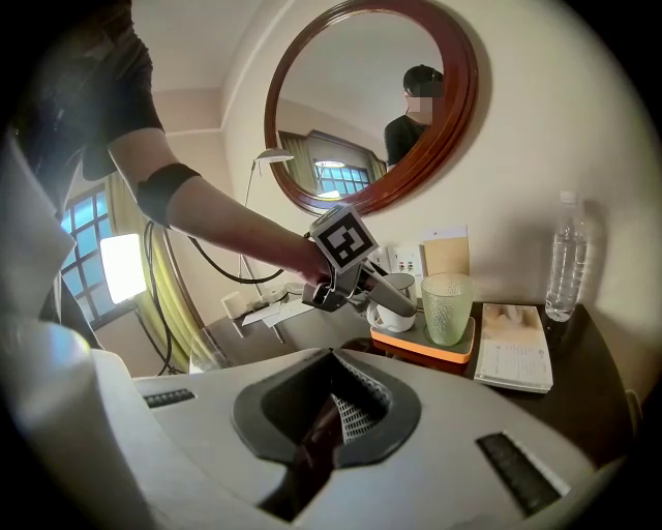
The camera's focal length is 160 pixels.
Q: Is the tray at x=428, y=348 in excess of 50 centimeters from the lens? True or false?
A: false
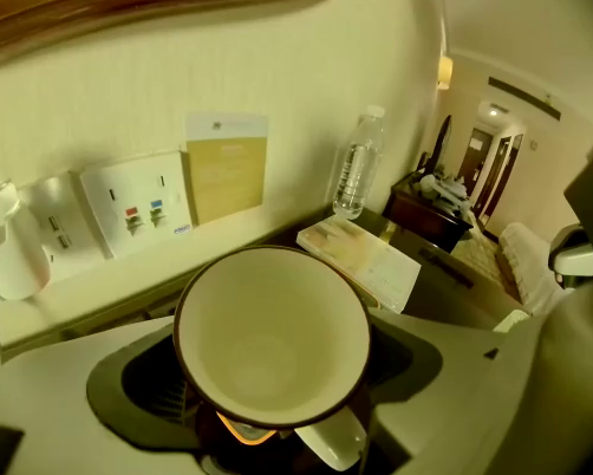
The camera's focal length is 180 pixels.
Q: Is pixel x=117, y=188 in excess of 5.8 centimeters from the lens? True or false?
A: true
